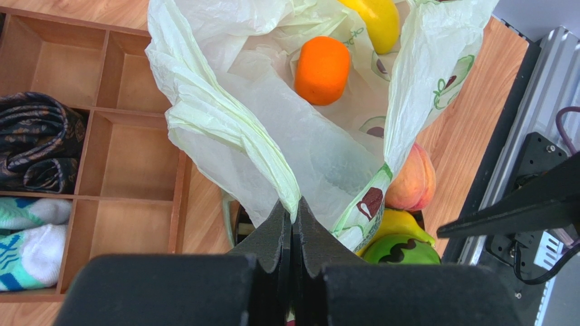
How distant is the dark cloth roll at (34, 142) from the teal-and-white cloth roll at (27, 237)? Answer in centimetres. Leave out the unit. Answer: 8.5
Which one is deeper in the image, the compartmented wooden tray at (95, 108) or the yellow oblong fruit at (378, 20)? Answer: yellow oblong fruit
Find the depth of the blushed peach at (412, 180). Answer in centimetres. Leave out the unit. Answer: 28.7
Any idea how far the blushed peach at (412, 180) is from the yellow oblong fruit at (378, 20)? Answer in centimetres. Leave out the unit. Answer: 19.8
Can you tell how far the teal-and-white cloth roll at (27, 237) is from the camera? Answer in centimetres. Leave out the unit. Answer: 23.2
